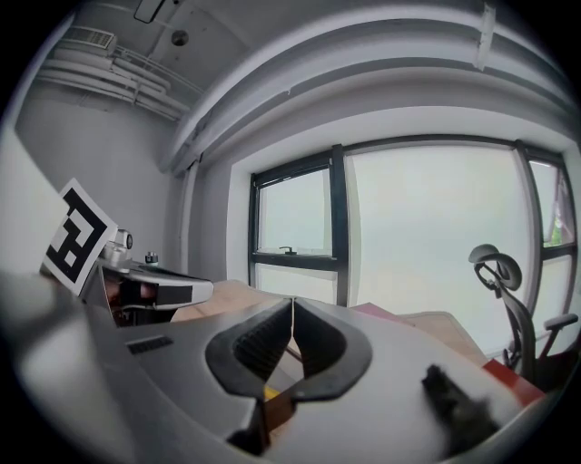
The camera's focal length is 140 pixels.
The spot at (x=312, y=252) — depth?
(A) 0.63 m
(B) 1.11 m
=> B
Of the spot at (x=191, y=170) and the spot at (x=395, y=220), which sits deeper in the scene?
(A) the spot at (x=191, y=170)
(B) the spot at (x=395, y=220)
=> A
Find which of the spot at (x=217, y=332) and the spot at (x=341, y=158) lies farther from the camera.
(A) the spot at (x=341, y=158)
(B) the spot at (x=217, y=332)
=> A
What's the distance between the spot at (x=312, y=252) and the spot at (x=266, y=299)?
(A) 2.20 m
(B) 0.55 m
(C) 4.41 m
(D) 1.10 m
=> B
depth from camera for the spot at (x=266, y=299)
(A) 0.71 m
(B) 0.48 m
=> A
